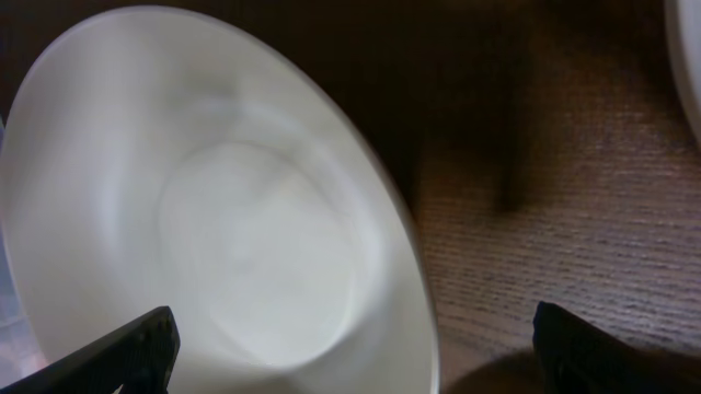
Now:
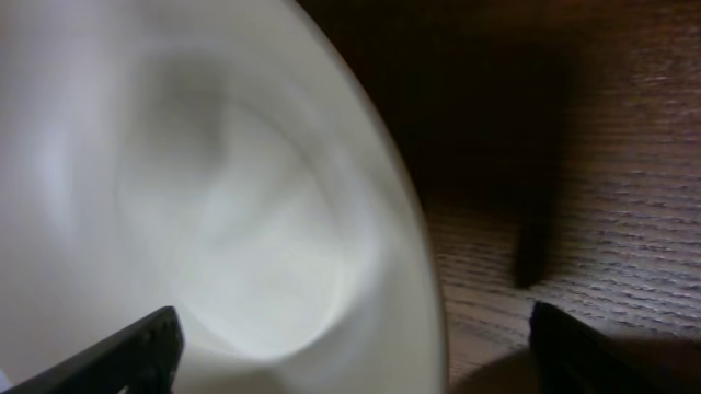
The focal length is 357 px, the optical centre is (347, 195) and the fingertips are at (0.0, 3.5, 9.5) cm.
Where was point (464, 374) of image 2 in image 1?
[455, 380]
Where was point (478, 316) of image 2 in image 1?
[466, 329]
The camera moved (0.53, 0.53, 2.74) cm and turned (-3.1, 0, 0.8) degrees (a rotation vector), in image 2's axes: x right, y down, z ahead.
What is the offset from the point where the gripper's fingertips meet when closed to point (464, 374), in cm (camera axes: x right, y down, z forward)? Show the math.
In image 1: (455, 380)
Lens distortion: small
Corrected for the turn = (455, 380) rotated by (3.1, 0, -0.8) degrees = (455, 355)
Disparity in y = 355 - 374 = -19 px
Pixels from centre = 355 - 195 = 160 px
Depth = (focal length * move down - pixels from centre * move ahead) / disparity = (357 * 0.53 - 160 * 2.74) / (-19) = (189.21 - 438.4) / (-19) = -249.19 / (-19) = 13.1 cm
Right of the camera ≈ 4.4 cm
Down from the camera ≈ 6.7 cm
From the fingertips = (right, down, depth) - fingertips = (4.4, 6.7, 13.1) - (0.0, 3.5, 9.5) = (4.4, 3.2, 3.6) cm
Would closing now pinch that exact spot? no
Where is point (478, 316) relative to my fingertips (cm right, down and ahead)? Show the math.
In image 1: (466, 329)
Lens distortion: small
Corrected for the turn = (466, 329) rotated by (3.1, 0, -0.8) degrees = (466, 306)
Disparity in x = 466 - 478 = -12 px
Pixels from centre = 466 - 347 = 119 px
Depth = (focal length * move right - pixels from centre * move ahead) / disparity = (357 * 0.53 - 119 * 2.74) / (-12) = (189.21 - 326.06) / (-12) = -136.85 / (-12) = 11.4 cm
Right of the camera = (x - centre x) * depth / focal length = (478 - 347) * 11.4 / 357 = 4.2 cm
Down from the camera = (y - centre y) * depth / focal length = (316 - 195) * 11.4 / 357 = 3.9 cm
From the fingertips = (right, down, depth) - fingertips = (4.2, 3.9, 11.4) - (0.0, 3.5, 9.5) = (4.2, 0.4, 1.9) cm
Would closing now pinch that exact spot? no
